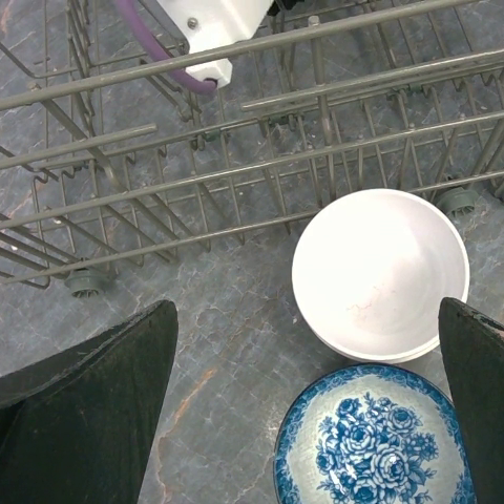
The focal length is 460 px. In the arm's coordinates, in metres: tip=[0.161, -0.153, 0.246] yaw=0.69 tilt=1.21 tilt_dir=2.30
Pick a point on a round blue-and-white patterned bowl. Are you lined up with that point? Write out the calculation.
Round blue-and-white patterned bowl: pixel (371, 450)
Where the gripper would land if lowered vertically: (334, 355)
Error right in the image: about 0.020 m
Error up in the image: about -0.059 m
Image right, in the arm's axes = (cos(yaw), sin(yaw)) = (cos(0.69), sin(0.69)) = (0.771, 0.637)
Image up, in the arm's axes = (-sin(yaw), cos(yaw)) = (-0.637, 0.771)
Move = error right * image right + error up * image up = 0.020 * (0.771, 0.637) + (-0.059) * (-0.637, 0.771) = (0.053, -0.033) m
New position = tip + move = (0.161, -0.153) + (0.053, -0.033) = (0.214, -0.186) m
Distance to move = sqrt(0.053^2 + (-0.033)^2) = 0.062 m
Lined up (within 0.02 m)? 0.062 >= 0.02, so no
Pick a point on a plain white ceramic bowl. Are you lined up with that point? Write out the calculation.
Plain white ceramic bowl: pixel (380, 261)
Where the gripper would land if lowered vertically: (334, 355)
Error right in the image: about 0.033 m
Error up in the image: about 0.069 m
Image right, in the arm's axes = (cos(yaw), sin(yaw)) = (cos(0.69), sin(0.69)) = (0.771, 0.637)
Image up, in the arm's axes = (-sin(yaw), cos(yaw)) = (-0.637, 0.771)
Move = error right * image right + error up * image up = 0.033 * (0.771, 0.637) + 0.069 * (-0.637, 0.771) = (-0.019, 0.074) m
New position = tip + move = (0.161, -0.153) + (-0.019, 0.074) = (0.142, -0.079) m
Distance to move = sqrt((-0.019)^2 + 0.074^2) = 0.076 m
Lined up (within 0.02 m)? 0.076 >= 0.02, so no
